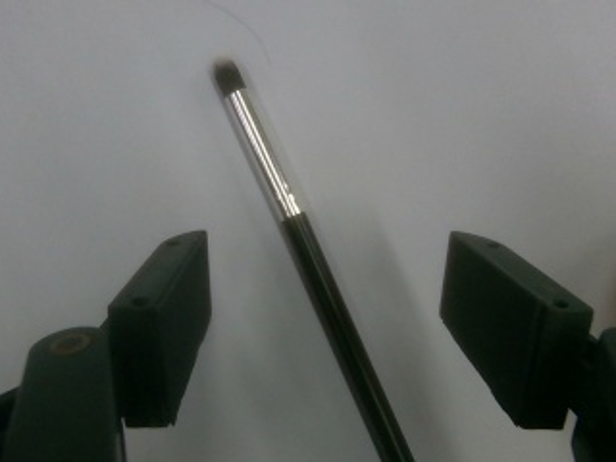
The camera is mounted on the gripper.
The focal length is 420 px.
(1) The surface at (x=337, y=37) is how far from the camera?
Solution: I'd estimate 0.131 m.
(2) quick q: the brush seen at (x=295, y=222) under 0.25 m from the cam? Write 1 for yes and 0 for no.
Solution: 1
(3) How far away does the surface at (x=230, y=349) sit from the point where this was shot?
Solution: Close to 0.122 m.
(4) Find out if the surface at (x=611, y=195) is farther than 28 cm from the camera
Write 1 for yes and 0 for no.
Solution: 0
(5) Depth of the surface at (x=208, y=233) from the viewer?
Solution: Its depth is about 0.123 m.
